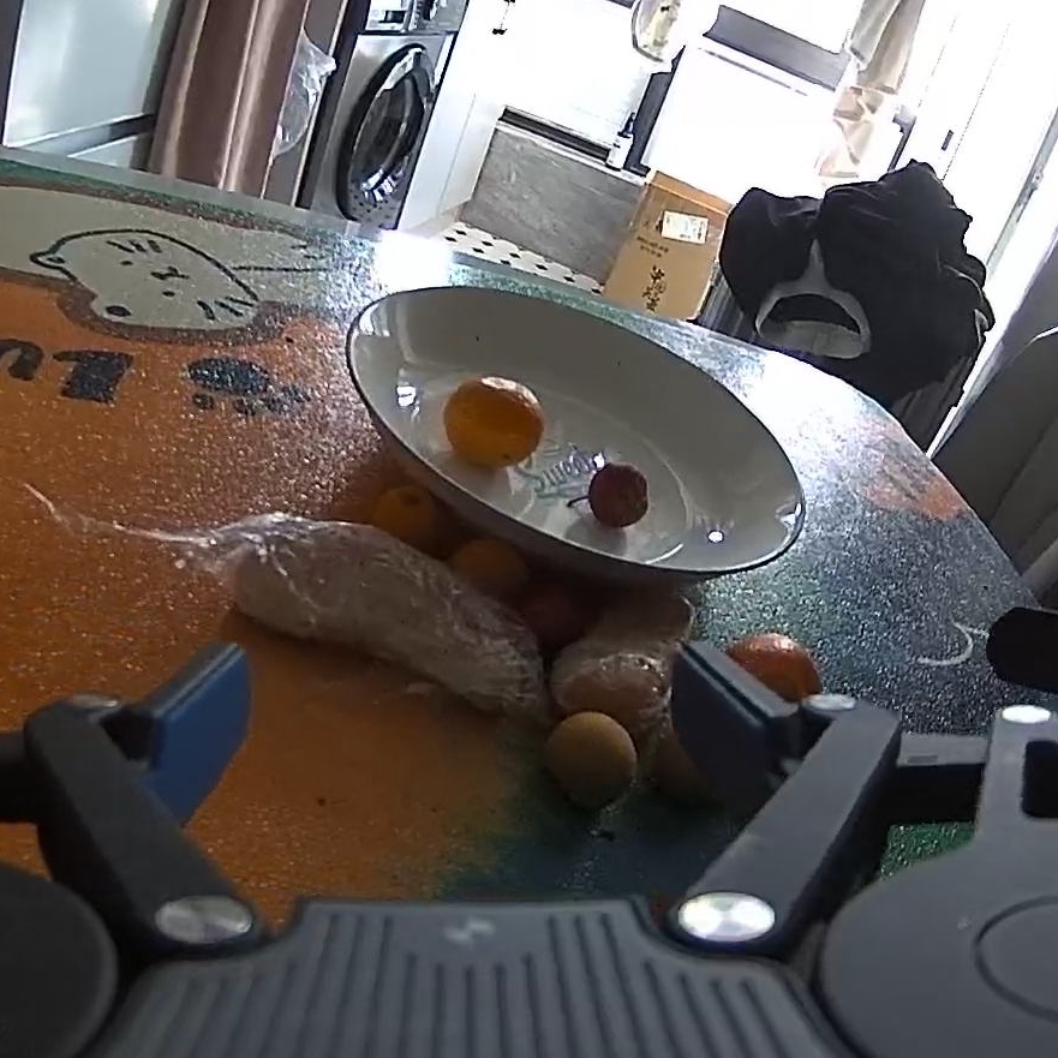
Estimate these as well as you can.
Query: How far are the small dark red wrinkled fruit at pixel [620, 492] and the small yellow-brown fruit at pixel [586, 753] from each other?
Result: 132 millimeters
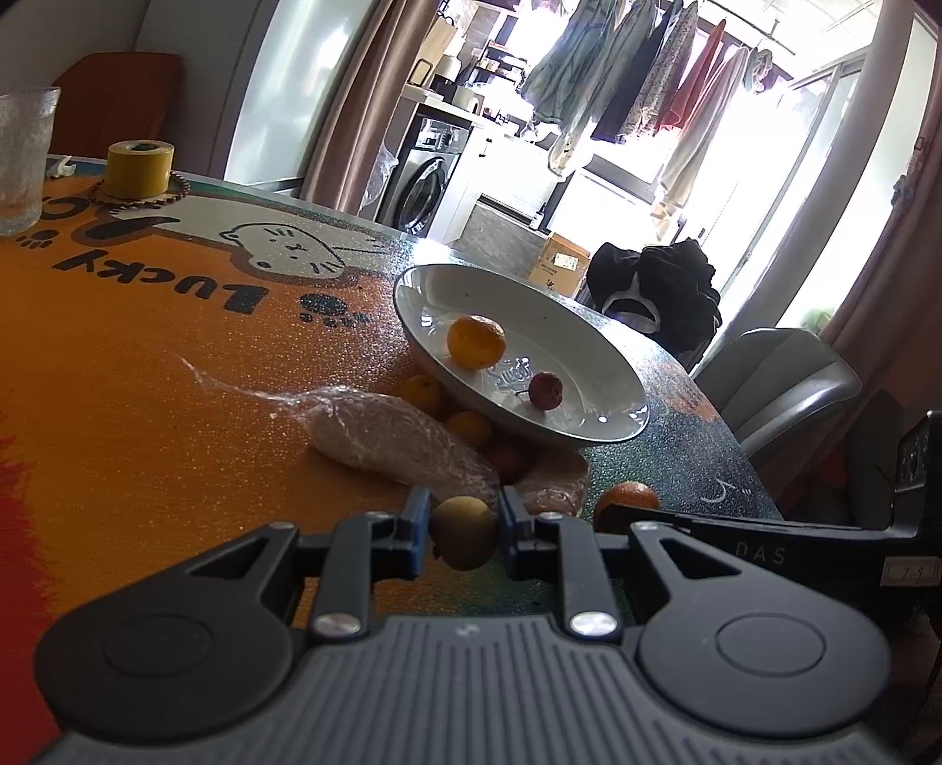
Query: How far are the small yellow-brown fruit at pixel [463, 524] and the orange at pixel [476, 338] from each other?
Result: 178 millimeters
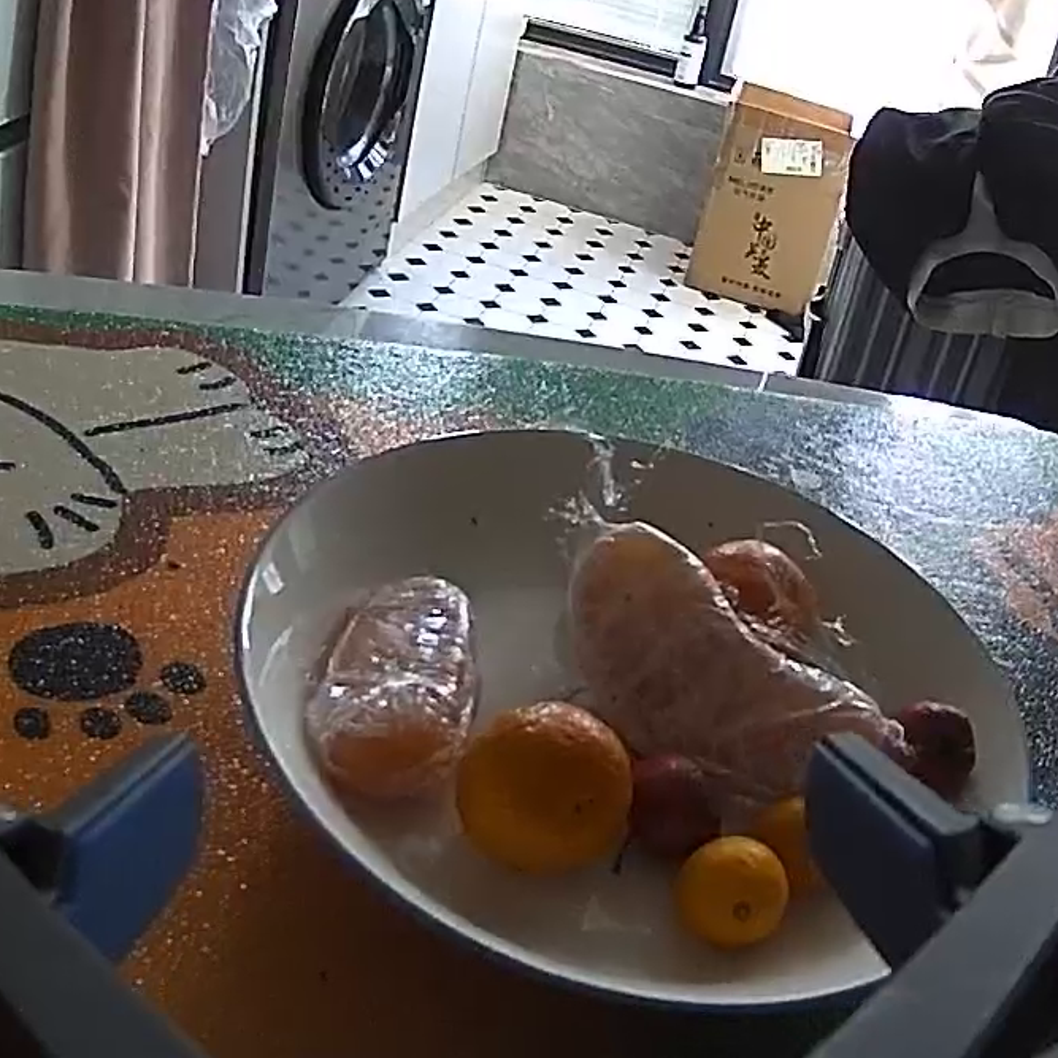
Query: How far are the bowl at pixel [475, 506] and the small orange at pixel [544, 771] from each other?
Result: 117 millimeters
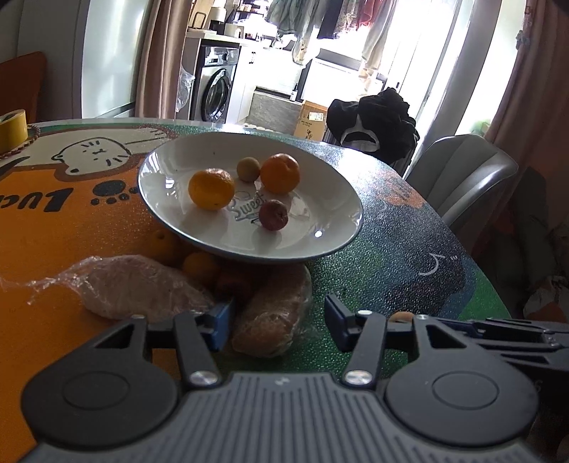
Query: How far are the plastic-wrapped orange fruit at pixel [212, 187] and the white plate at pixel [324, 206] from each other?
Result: 114 millimeters
